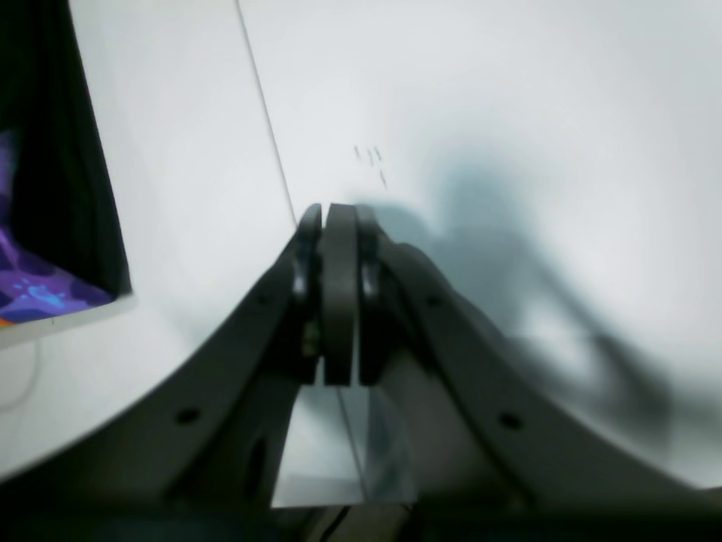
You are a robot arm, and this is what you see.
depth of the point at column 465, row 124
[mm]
roughly 130 mm
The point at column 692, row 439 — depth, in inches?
roughly 4.8 in
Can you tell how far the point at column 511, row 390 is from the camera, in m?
roughly 0.064 m
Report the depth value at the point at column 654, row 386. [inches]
roughly 4.8 in
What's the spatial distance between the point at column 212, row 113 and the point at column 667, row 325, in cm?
roughly 16.7 cm
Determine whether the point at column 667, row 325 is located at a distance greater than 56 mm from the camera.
yes
